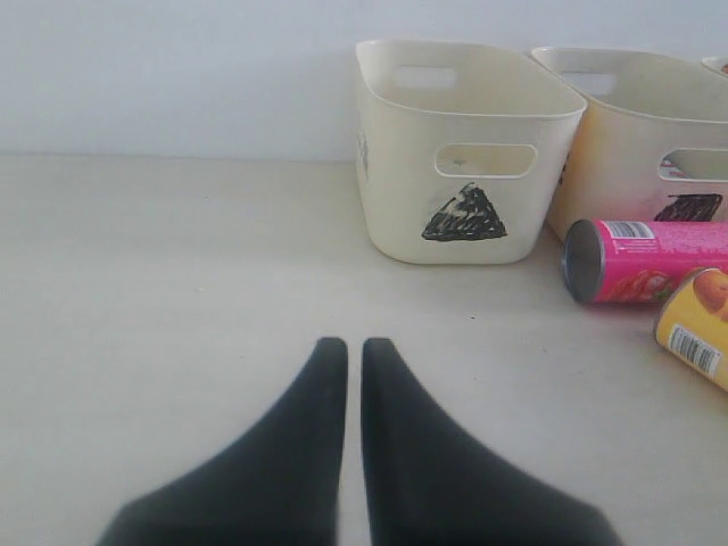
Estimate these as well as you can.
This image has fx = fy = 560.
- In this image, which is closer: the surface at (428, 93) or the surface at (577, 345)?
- Comparing the surface at (428, 93) with the surface at (577, 345), the nearer to the camera is the surface at (577, 345).
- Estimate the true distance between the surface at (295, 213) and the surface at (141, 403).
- The estimated distance from the surface at (141, 403) to the surface at (295, 213) is 26.7 centimetres.
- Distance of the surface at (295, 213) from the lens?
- In camera coordinates, the surface at (295, 213) has a depth of 57.1 centimetres.
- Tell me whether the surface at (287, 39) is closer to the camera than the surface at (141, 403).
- No
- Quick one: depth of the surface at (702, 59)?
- From the viewpoint of this photo, the surface at (702, 59) is 65.6 centimetres away.
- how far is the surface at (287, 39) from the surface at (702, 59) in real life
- From the surface at (702, 59) to the surface at (287, 39) it is 47.8 centimetres.
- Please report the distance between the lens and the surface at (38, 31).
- By my estimate, the surface at (38, 31) is 57.4 centimetres from the camera.
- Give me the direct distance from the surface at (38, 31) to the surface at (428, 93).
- The straight-line distance between the surface at (38, 31) and the surface at (428, 93) is 41.3 centimetres.
